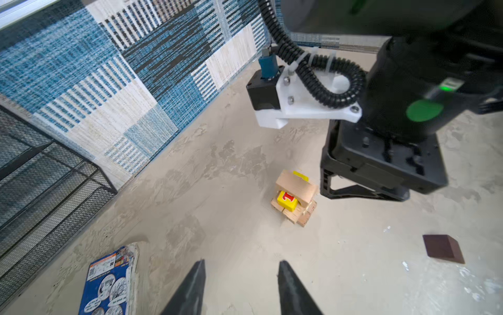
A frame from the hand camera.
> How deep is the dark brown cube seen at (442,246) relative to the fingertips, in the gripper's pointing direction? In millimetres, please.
107
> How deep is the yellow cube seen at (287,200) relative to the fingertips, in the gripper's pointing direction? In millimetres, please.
164
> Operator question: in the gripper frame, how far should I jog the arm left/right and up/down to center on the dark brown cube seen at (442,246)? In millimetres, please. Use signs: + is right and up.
(295, -142)
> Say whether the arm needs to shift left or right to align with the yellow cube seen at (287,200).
right
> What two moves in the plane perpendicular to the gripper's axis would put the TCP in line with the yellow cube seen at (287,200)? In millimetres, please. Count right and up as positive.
(78, -110)
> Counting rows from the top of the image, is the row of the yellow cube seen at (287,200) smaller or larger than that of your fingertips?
smaller
